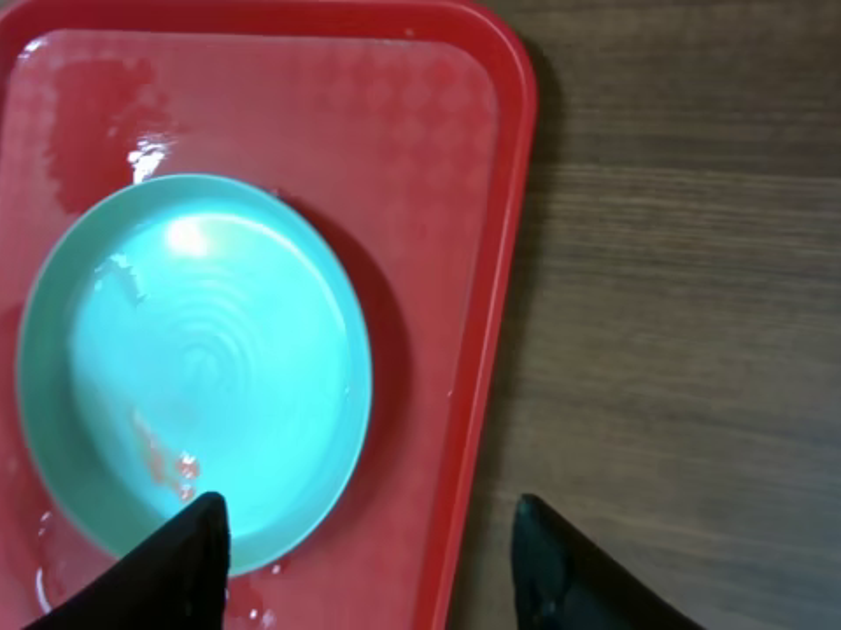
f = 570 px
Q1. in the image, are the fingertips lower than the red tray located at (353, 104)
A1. yes

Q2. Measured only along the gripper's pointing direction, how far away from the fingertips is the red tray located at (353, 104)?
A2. 20.1cm

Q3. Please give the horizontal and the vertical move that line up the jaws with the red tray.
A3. left: 0.9cm / up: 5.1cm

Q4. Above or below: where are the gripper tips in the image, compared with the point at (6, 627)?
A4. above

